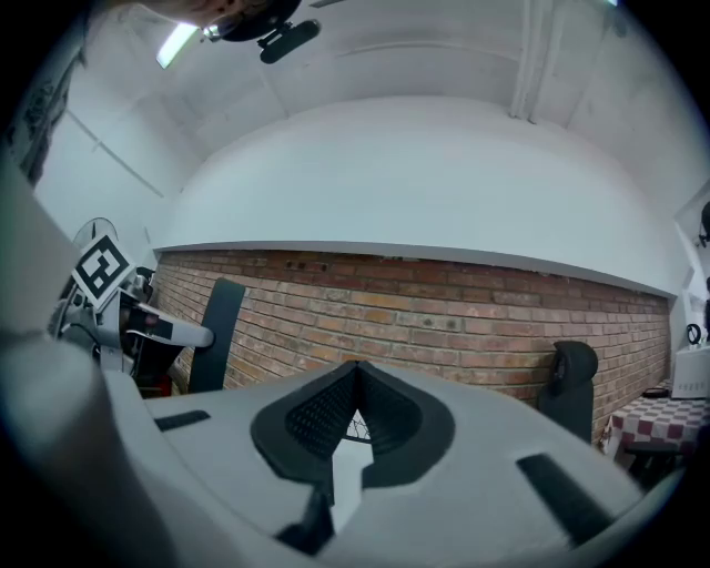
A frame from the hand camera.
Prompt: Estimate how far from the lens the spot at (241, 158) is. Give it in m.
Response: About 1.232 m.

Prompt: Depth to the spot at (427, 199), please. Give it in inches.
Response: About 22.6 in.

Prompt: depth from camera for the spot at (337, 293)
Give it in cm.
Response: About 67.6 cm.

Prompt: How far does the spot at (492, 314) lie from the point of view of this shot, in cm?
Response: About 50.9 cm.

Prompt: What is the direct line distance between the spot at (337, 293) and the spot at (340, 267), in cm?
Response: About 11.4 cm.

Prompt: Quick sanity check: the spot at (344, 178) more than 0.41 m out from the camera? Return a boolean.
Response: True

